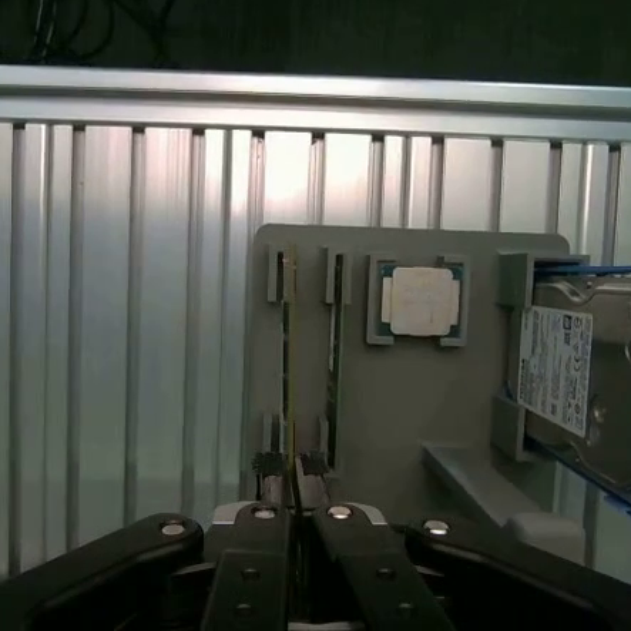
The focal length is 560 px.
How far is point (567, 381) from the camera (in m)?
0.293
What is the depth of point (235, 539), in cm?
9.7
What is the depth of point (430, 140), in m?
0.373
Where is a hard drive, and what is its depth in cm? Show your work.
Position in the image: (598, 378)
Edges: (608, 277), (608, 490)
Span in pixels = 490 - 277 = 213 px
Real span ~ 10.1 cm
Distance = focal length * real span / span in pixels = 560 * 10.1 / 213 = 26.6 cm
